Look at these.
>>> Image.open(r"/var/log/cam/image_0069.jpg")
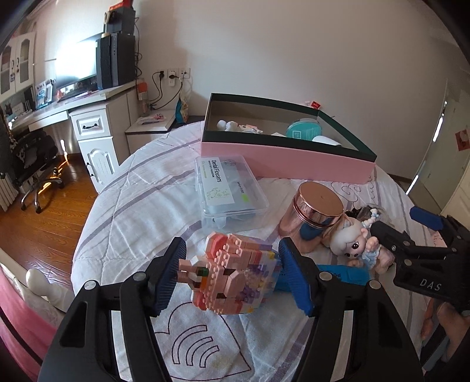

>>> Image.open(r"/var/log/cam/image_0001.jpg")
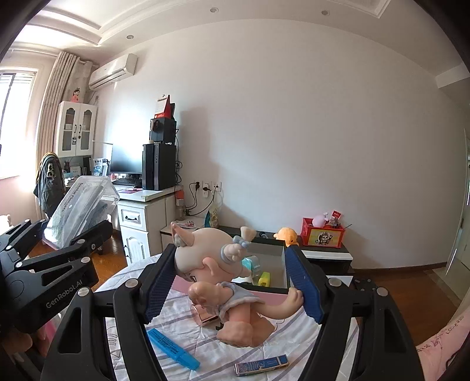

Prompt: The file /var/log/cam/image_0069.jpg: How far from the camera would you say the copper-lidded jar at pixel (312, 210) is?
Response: I'd say 12.8 cm.

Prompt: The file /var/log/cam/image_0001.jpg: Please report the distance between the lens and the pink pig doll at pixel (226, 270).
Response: The pink pig doll at pixel (226, 270) sits about 8.9 cm away.

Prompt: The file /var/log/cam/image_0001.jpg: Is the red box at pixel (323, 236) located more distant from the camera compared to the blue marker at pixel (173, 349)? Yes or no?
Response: Yes

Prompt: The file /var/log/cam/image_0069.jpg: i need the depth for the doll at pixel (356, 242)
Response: It's 12.8 cm away.

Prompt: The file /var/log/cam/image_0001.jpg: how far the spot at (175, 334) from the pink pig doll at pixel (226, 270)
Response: Just about 26.0 cm.

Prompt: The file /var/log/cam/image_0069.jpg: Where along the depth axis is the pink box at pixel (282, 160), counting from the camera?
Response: It's roughly 22.2 cm from the lens.

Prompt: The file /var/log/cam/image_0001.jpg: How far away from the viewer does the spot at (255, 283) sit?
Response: 38.6 cm from the camera.

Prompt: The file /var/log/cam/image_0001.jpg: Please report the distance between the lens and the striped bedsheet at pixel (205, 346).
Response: I'd estimate 22.0 cm.

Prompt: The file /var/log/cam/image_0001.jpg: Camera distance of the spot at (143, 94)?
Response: Close to 156.4 cm.

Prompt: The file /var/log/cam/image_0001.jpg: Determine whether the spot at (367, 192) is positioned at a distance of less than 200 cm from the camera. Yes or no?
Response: Yes

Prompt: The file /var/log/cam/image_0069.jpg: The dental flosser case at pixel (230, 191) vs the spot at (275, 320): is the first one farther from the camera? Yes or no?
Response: Yes

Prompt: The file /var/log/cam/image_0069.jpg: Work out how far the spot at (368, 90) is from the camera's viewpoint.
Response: About 114.3 cm from the camera.

